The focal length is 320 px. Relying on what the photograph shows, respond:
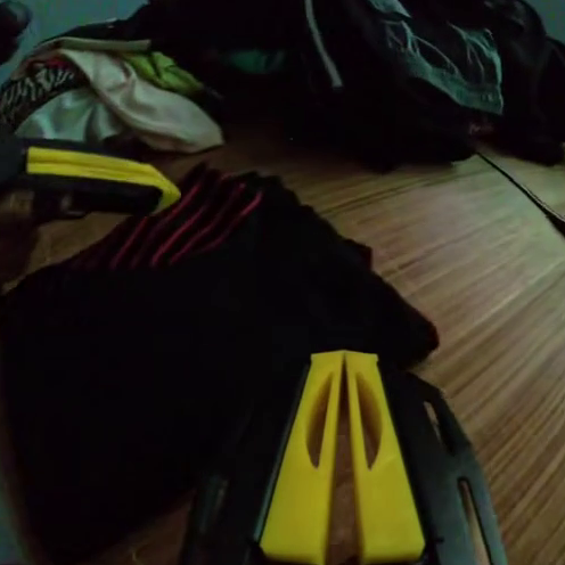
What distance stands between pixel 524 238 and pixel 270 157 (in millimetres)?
317

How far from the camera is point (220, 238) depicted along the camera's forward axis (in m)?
0.271

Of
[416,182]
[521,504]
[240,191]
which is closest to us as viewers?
[521,504]

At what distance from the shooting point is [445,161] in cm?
39.5

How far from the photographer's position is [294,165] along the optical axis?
1.233 feet

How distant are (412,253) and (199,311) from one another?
198 mm

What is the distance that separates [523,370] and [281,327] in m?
0.209

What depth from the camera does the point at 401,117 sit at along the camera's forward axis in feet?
1.131

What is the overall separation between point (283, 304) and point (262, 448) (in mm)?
161

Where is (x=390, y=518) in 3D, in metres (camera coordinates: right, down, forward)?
(0.021, 0.049, 0.051)

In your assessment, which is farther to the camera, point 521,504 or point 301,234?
point 301,234

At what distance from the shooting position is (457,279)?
27.0 cm

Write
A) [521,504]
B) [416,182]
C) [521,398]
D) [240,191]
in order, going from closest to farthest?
1. [521,504]
2. [521,398]
3. [240,191]
4. [416,182]

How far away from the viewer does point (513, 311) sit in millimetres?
248

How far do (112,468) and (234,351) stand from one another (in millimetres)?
110

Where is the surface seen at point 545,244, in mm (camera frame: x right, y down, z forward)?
(311, -69, 306)

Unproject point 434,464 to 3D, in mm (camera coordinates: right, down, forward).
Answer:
(36, 42, 61)

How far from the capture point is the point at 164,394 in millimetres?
190

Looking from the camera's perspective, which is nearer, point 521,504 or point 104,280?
point 521,504

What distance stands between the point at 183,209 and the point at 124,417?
178 millimetres

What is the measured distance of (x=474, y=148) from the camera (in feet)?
1.222

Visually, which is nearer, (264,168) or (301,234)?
(301,234)

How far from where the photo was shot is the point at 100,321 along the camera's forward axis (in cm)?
22.2
